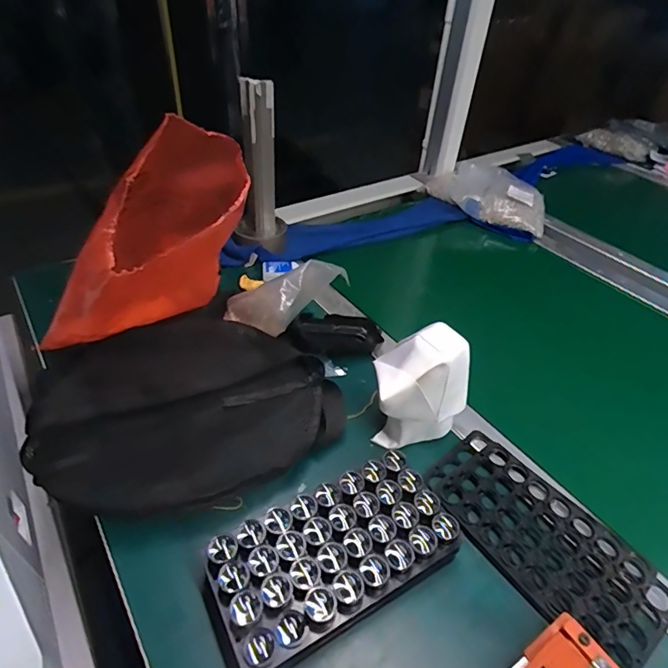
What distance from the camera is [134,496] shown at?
40.7cm

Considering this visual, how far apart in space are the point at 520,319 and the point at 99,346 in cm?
76.9

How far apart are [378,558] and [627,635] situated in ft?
0.67

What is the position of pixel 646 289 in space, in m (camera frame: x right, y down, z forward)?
(0.514, -0.073, 0.751)

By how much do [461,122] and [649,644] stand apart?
2.969 ft

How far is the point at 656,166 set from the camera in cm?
111.9

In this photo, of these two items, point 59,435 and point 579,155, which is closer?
point 59,435

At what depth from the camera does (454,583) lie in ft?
1.29

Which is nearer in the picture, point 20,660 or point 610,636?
point 610,636

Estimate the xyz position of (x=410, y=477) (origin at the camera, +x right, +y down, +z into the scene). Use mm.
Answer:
(68, 127, 405)

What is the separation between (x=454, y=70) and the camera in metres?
0.92

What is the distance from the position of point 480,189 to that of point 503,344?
327mm

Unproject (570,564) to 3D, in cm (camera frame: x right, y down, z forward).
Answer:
(20.7, 20.1, 39.8)

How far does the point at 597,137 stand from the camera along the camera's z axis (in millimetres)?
1186

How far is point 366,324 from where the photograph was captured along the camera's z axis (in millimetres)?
607

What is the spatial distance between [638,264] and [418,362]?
60.6cm

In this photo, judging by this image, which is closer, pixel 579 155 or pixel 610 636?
pixel 610 636

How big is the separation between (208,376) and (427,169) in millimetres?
771

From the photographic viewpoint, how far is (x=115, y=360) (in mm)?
500

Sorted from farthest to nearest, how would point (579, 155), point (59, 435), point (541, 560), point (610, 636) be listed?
point (579, 155)
point (59, 435)
point (541, 560)
point (610, 636)

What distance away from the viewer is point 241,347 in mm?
510

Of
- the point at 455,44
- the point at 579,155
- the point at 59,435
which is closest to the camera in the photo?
the point at 59,435

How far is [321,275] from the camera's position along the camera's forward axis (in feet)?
2.02
